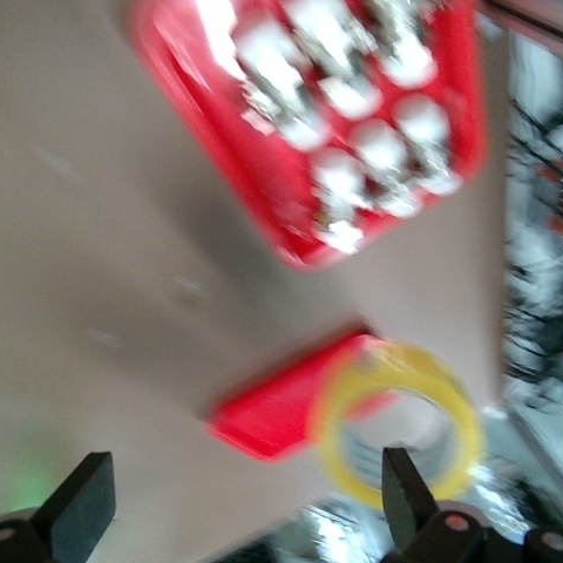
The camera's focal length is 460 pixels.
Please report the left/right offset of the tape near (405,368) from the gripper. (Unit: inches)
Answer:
3.7 inches right
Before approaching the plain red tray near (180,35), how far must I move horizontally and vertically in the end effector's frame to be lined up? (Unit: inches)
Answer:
2.7 inches left, then 9.5 inches up
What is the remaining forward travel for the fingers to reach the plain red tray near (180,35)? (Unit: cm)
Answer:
21.2 centimeters
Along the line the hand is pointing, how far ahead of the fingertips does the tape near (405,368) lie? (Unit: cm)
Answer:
14.1 centimeters
